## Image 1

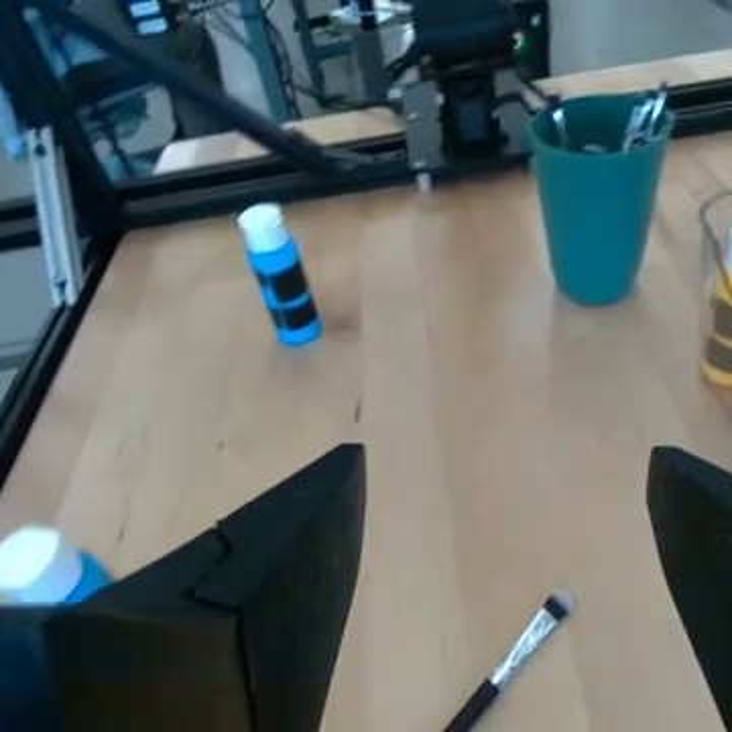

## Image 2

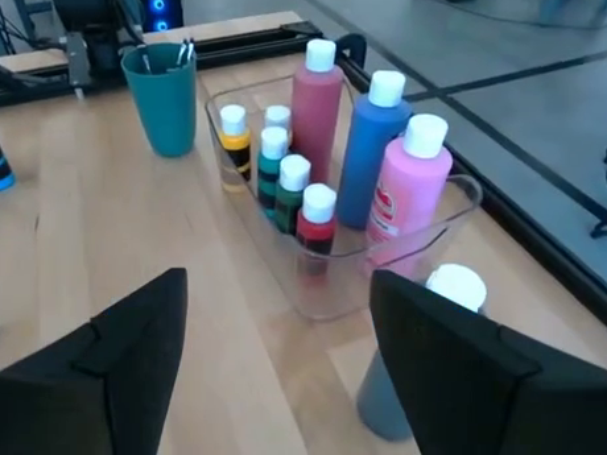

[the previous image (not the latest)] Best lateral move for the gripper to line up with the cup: right.
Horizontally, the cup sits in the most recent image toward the left.
